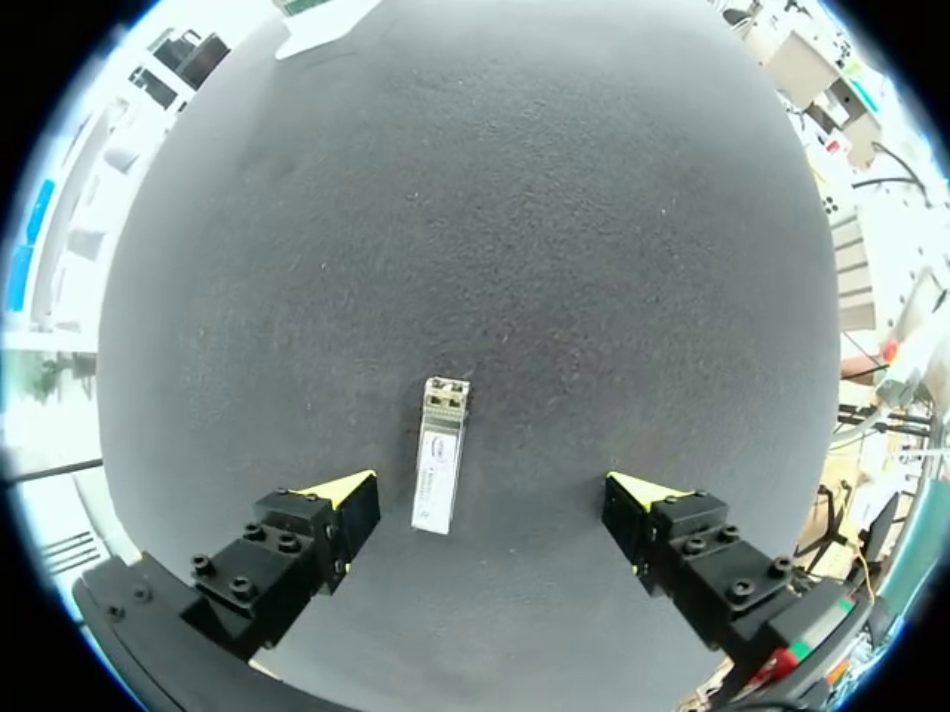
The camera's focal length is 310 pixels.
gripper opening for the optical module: 0.6 inches
